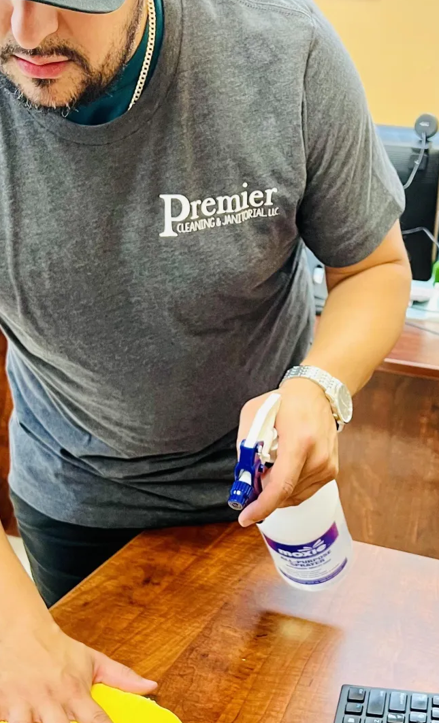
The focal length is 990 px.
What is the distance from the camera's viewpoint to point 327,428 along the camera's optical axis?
936 millimetres

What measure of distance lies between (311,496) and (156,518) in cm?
31

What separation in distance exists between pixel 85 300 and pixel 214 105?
0.24 metres

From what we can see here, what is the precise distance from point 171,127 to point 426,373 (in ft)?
4.10

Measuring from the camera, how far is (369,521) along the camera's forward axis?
7.83ft

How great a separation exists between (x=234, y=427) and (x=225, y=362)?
0.33ft

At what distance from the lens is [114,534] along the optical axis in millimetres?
1246

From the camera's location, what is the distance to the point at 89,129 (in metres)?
1.00

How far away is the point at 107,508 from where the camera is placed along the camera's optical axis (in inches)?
48.3

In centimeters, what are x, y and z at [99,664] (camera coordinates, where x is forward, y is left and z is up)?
(85, 11, -27)

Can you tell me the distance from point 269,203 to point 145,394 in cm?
25

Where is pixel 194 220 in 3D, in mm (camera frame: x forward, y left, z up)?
(1045, 27, 145)

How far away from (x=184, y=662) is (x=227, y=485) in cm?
33

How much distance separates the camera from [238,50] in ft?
3.50

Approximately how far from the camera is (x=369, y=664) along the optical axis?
2.98 feet

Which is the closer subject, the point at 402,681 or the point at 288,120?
the point at 402,681

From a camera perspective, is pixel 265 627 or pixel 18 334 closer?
pixel 265 627

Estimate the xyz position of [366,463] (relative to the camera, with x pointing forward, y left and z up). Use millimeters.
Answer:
(2360, -348, -244)

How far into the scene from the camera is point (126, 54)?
3.16ft

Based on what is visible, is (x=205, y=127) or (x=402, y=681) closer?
(x=402, y=681)

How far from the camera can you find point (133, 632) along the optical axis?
0.95 meters
